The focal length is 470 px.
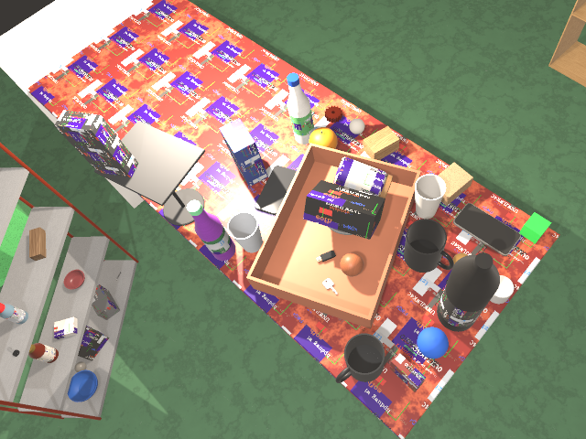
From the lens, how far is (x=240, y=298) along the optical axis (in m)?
2.006

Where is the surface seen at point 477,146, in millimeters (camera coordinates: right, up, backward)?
(875, 345, -2170)

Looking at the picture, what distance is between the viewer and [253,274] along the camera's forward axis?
1106mm

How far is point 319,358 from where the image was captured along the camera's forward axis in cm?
105.4

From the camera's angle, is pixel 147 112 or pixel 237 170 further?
pixel 147 112

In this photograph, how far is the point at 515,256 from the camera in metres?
1.087

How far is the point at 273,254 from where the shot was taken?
1188 mm

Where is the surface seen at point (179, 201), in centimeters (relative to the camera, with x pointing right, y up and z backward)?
(-29.6, 4.7, -126.2)

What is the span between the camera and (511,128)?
2.188 m

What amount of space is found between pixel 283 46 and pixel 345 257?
1.913 m

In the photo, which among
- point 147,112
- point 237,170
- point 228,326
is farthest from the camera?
point 228,326

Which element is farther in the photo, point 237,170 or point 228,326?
point 228,326

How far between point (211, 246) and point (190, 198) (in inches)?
8.91

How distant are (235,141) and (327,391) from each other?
1074mm

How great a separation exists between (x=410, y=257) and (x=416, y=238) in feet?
0.275

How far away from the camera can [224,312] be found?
198.9 cm

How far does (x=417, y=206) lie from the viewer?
1.138 meters

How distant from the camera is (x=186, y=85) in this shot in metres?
1.512

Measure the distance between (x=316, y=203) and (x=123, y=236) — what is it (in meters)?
1.441

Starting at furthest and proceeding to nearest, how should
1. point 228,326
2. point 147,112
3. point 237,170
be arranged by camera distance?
point 228,326
point 147,112
point 237,170

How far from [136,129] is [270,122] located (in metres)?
0.395

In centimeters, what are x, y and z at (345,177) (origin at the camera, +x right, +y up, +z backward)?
(12.7, 10.0, -112.1)
